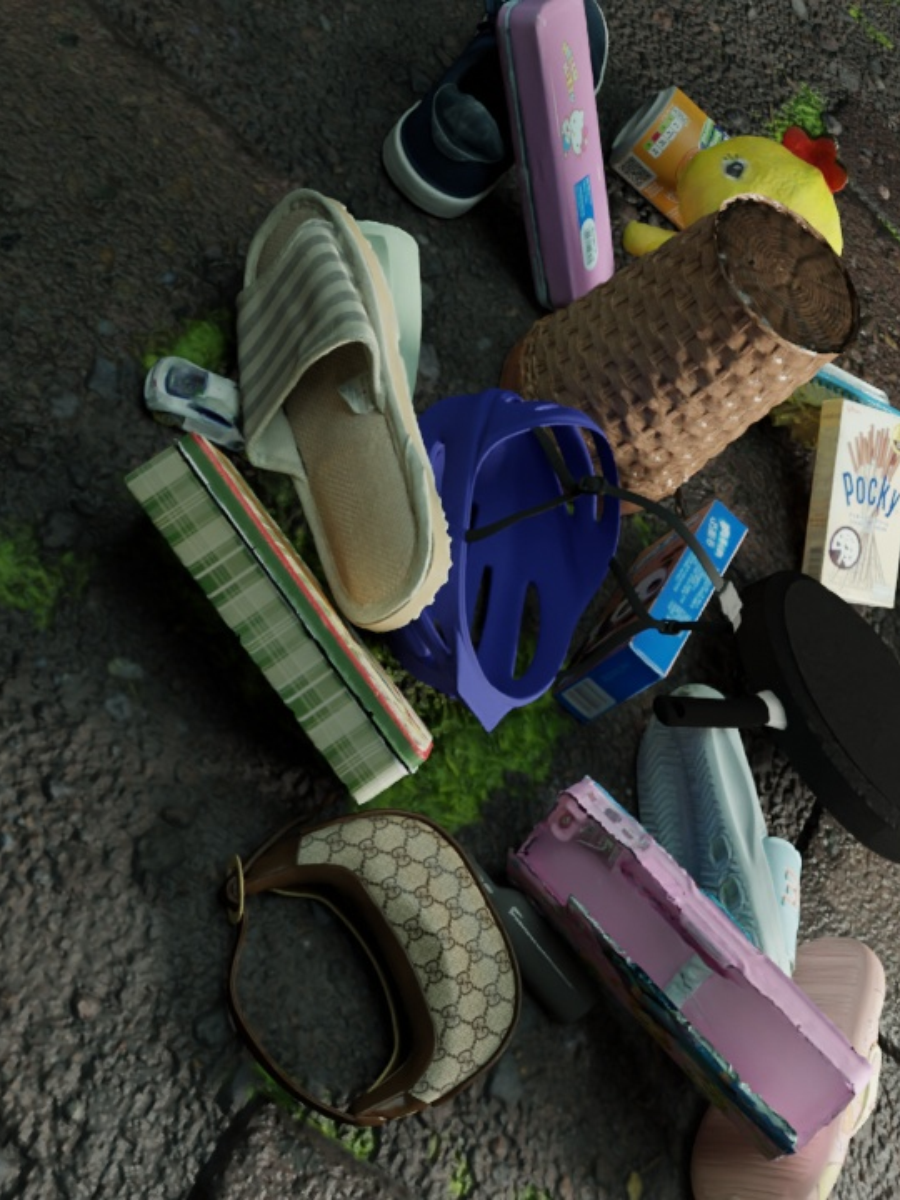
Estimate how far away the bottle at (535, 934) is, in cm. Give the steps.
Edge pixels: (471, 860), (583, 1018)
Actual span ≈ 11.0 cm
Apparent span = √((583 - 471)² + (1018 - 860)²) = 194 px
Focal length ≈ 1530 px
Depth = focal length · actual span / apparent span = 1530 · 11.0 / 194 = 86.8 cm
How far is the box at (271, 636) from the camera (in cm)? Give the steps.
Edge pixels: (160, 450), (402, 779)
Actual span ≈ 21.4 cm
Apparent span = √((402 - 160)² + (779 - 450)²) = 408 px
Depth = focal length · actual span / apparent span = 1530 · 21.4 / 408 = 80.2 cm
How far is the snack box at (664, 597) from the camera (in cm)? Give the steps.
Edge pixels: (722, 502), (586, 721)
Actual span ≈ 16.7 cm
Apparent span = √((722 - 586)² + (721 - 502)²) = 258 px
Depth = focal length · actual span / apparent span = 1530 · 16.7 / 258 = 99.0 cm
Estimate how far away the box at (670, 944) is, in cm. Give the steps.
Edge pixels: (543, 818), (830, 1124)
Actual span ≈ 23.0 cm
Apparent span = √((830 - 543)² + (1124 - 818)²) = 420 px
Depth = focal length · actual span / apparent span = 1530 · 23.0 / 420 = 83.8 cm
